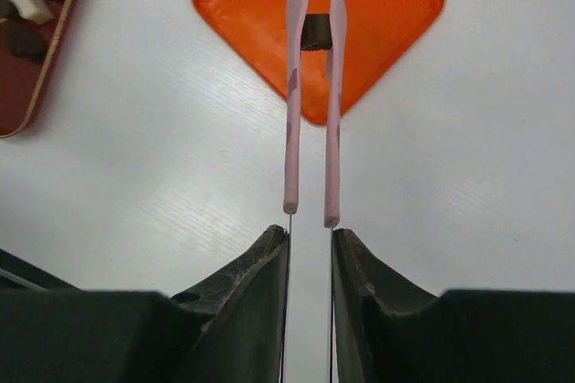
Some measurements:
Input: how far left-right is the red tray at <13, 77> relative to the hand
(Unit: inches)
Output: 11.1 in to the left, more or less.
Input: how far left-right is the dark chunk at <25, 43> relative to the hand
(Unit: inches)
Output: 10.3 in to the left, more or less.
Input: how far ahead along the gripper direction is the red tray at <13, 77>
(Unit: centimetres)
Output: Roughly 20.4 cm.
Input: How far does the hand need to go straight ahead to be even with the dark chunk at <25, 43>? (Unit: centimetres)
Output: Approximately 21.8 cm.
